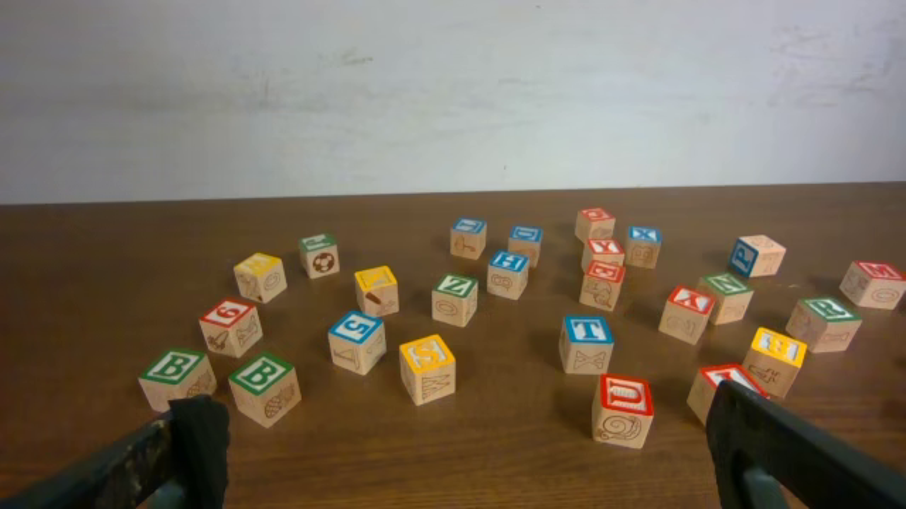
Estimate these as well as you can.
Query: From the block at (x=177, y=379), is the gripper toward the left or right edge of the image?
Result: right
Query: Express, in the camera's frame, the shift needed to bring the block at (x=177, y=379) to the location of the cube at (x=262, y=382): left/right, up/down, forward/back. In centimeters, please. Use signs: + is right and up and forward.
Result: [5.4, -0.1, 0.0]
